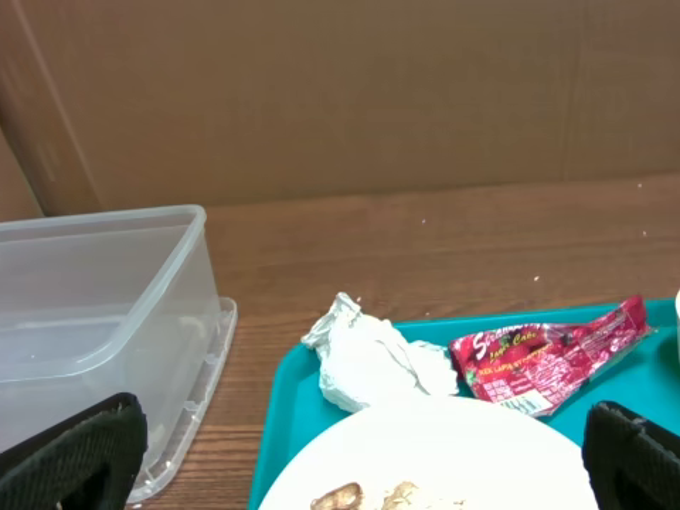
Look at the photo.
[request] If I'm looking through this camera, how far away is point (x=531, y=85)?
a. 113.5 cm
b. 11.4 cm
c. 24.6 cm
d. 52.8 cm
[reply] d
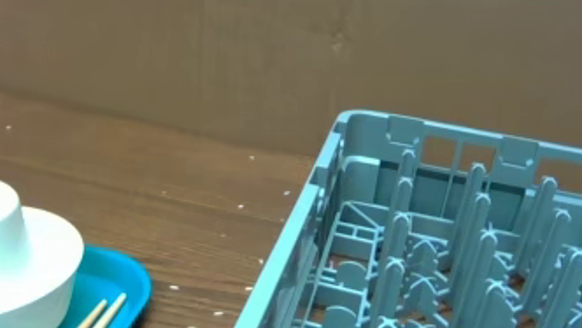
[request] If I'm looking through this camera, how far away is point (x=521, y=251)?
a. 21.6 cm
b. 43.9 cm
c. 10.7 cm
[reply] b
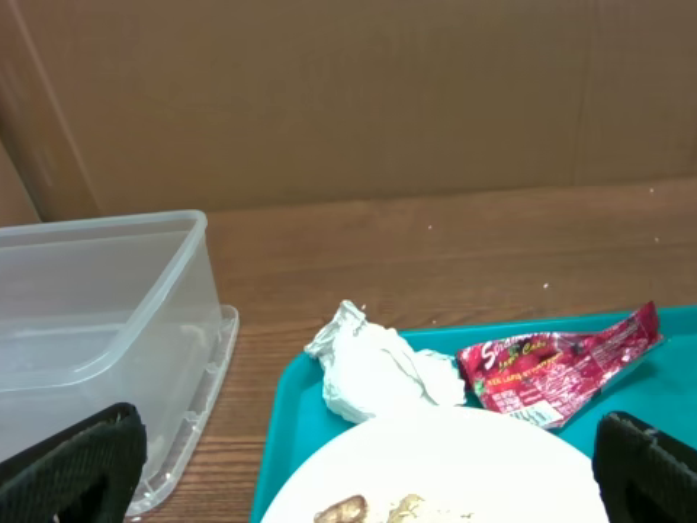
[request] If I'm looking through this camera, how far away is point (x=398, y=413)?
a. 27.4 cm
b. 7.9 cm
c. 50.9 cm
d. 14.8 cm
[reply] a
